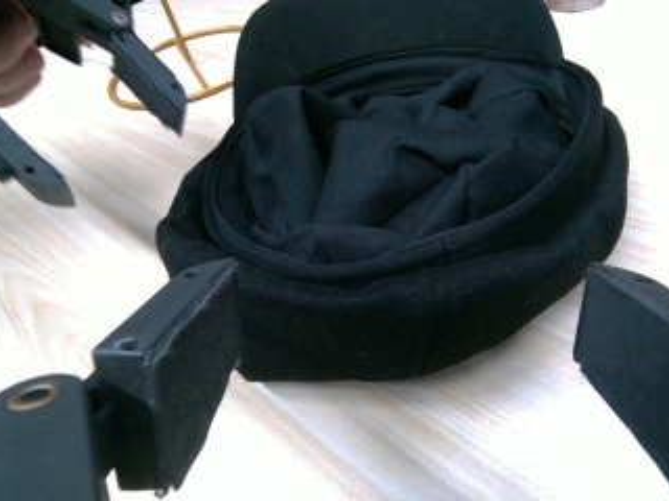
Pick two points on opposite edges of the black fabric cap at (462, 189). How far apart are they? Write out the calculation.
Physical size: about 19.9 cm
Opposite edges: (180, 189), (624, 189)
Size in pixels = 624 - 180 = 444 px
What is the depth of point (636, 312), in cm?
7.9
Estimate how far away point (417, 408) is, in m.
0.17
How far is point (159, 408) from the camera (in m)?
0.06
